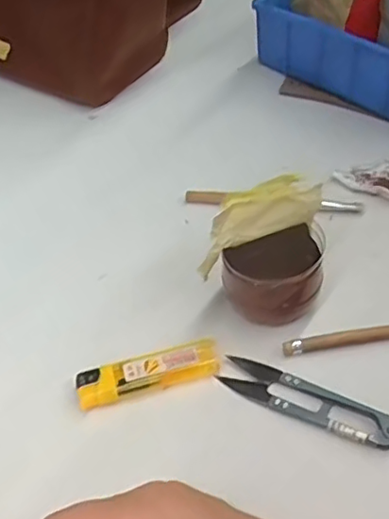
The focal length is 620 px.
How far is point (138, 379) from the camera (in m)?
0.342
